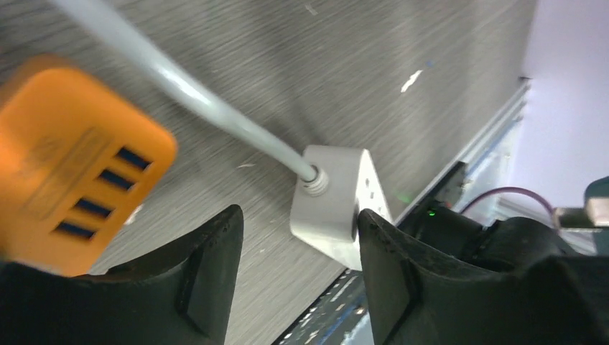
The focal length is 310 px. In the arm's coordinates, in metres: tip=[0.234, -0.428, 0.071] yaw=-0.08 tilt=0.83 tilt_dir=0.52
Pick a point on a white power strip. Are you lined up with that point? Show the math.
White power strip: pixel (324, 213)
Spot straight below the gripper: (299, 211)
Gap right in the picture ~ 0.007 m
Gap up in the picture ~ 0.001 m
Picture right, in the arm's axes = (cos(yaw), sin(yaw)) = (cos(-0.08), sin(-0.08)) = (0.997, -0.080)
Picture up, in the arm's axes = (-sin(yaw), cos(yaw)) = (0.080, 0.997)
Move = gap right * picture right + gap up * picture up = 0.007 * (0.997, -0.080) + 0.001 * (0.080, 0.997) = (0.007, 0.000) m
Goal = tip + move = (0.234, -0.428) + (0.007, 0.000) = (0.241, -0.428) m
Distance to move = sqrt(0.007**2 + 0.000**2) = 0.007 m
Lined up (within 0.02 m)? 0.007 < 0.02, so yes
